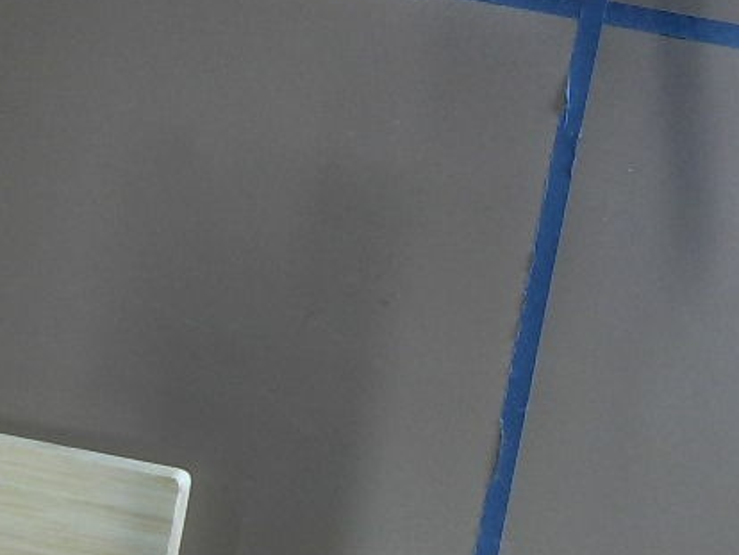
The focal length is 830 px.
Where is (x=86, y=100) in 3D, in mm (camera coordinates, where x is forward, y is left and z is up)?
(364, 122, 76)

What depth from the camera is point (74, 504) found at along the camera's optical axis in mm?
350

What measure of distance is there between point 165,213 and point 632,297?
20.2 cm

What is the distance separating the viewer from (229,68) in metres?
0.36

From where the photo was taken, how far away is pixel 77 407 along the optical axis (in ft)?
1.18

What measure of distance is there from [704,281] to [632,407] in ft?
0.20

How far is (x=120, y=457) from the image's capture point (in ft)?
1.16

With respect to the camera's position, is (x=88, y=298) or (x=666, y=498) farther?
(x=88, y=298)

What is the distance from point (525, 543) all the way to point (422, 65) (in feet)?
0.68

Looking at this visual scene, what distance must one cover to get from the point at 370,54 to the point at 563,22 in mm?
83

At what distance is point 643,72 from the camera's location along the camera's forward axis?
345 mm

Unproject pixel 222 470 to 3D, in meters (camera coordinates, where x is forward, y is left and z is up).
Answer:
(0.354, 0.062, -0.082)

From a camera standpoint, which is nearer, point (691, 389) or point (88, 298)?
point (691, 389)

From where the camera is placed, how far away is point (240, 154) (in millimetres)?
358

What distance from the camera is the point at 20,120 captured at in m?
0.37

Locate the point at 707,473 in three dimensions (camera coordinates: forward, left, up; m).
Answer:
(0.337, -0.142, -0.082)

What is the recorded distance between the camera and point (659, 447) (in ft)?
1.11

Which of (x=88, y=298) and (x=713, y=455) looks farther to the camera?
(x=88, y=298)

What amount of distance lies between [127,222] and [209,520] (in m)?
0.13

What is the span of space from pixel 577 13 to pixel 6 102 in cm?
24.8

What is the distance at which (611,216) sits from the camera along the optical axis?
13.54 inches
